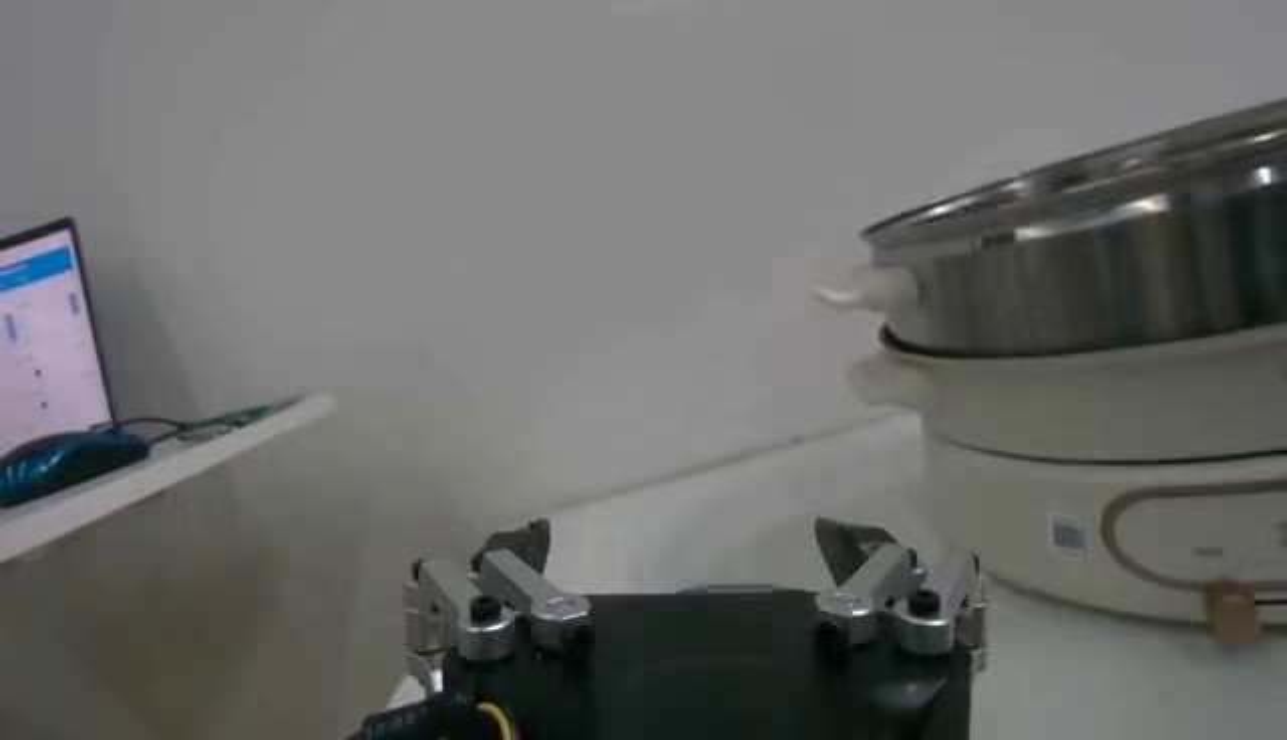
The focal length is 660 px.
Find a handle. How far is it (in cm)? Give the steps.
Pixel: (877, 288)
Endpoints: (815, 289), (917, 289)
Apparent size = 917 − 815 = 102 px
Real size ≈ 6.0 cm
Depth = focal length × real size / apparent size = 660 × 6.0 / 102 = 38.8 cm
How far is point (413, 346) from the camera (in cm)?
73.6
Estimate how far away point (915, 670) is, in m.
0.143
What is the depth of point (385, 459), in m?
0.764
